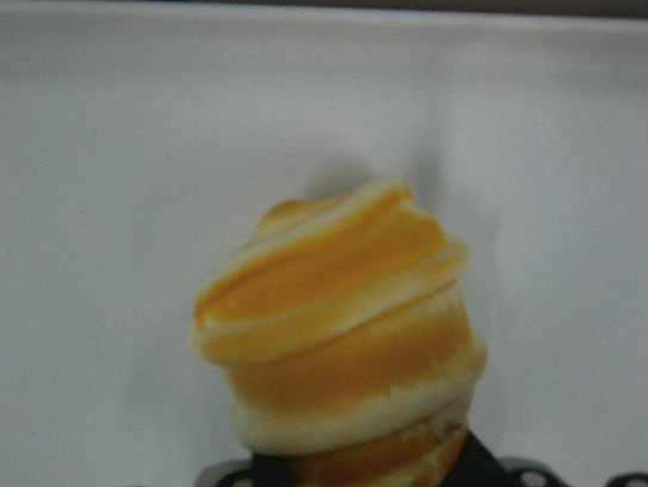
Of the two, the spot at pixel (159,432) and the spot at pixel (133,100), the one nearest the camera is the spot at pixel (133,100).
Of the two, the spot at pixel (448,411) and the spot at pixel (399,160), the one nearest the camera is the spot at pixel (448,411).
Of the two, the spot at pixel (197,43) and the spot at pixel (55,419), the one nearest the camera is the spot at pixel (197,43).
